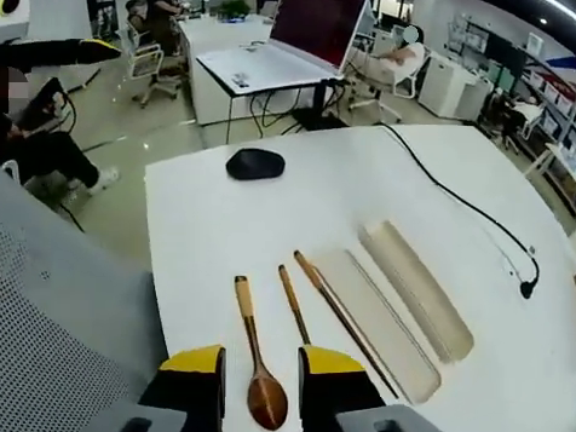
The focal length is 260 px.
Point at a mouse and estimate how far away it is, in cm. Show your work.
Pixel: (255, 165)
Opposite edges: (225, 164), (284, 164)
Span in the image = 284 − 225 = 59 px
Physical span ≈ 10.2 cm
Depth = focal length × physical span / span in the image = 260 × 10.2 / 59 = 44.9 cm
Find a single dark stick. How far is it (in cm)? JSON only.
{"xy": [293, 303], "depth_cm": 29.5}
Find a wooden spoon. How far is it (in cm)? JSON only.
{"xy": [258, 369], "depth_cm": 24.7}
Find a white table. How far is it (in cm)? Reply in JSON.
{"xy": [220, 212], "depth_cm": 38.3}
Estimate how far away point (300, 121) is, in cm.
195.2
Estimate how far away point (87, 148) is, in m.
1.86
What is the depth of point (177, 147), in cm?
178.6
